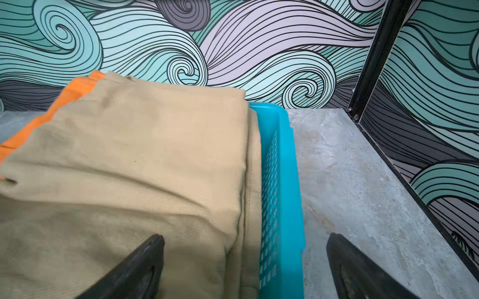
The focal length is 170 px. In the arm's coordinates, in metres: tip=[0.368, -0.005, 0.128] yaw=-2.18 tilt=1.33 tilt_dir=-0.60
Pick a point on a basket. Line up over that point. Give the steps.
Basket: pixel (283, 226)
Spot straight below the gripper: (245, 277)
Gap right in the picture ≈ 0.029 m
Gap up in the picture ≈ 0.019 m
Picture right, in the arm's axes = (cos(yaw), sin(yaw)) = (cos(-2.18), sin(-2.18)) = (-0.572, -0.820)
Picture up, in the arm's axes = (-sin(yaw), cos(yaw)) = (0.820, -0.572)
Move = gap right × picture right + gap up × picture up = 0.029 × (-0.572, -0.820) + 0.019 × (0.820, -0.572) = (-0.001, -0.035) m
Goal = tip + move = (0.368, -0.005) + (-0.001, -0.035) = (0.367, -0.040) m
Distance to move = √((-0.001)² + (-0.035)²) = 0.035 m
Lined up already (within 0.02 m)? 0.035 ≥ 0.02, so no
